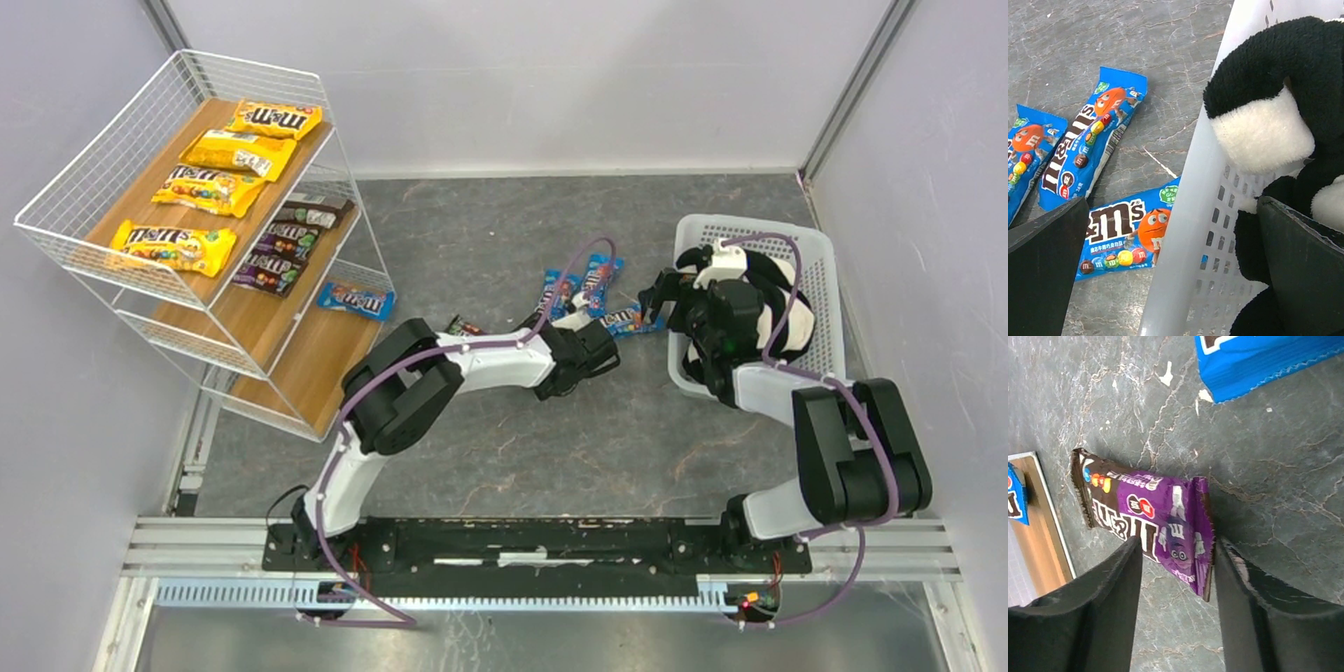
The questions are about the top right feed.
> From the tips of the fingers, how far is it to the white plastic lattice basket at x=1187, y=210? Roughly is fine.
Measured from the fingertips, the white plastic lattice basket at x=1187, y=210 is 3 centimeters away.
